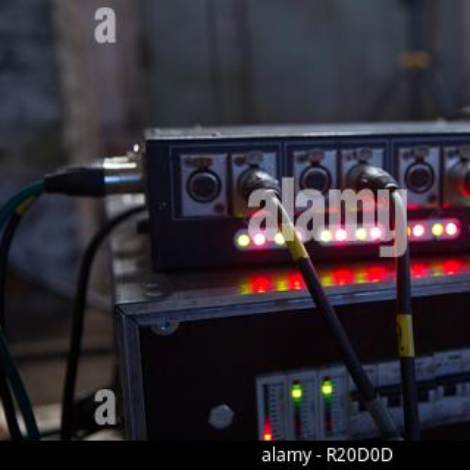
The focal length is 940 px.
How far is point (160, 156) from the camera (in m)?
0.457
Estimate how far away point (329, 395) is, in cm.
44.9
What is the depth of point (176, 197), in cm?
46.2
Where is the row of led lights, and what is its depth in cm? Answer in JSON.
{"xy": [376, 234], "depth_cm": 48.4}
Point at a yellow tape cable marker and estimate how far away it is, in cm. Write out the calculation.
Pixel: (404, 335)
Edge pixels: (403, 313), (406, 356)
Size in the image = sqrt((406 - 403)^2 + (356 - 313)^2) = 43 px
Real size: about 1.8 cm
Distance from the camera = focal length * real size / size in the image = 940 * 1.8 / 43 = 39.3 cm
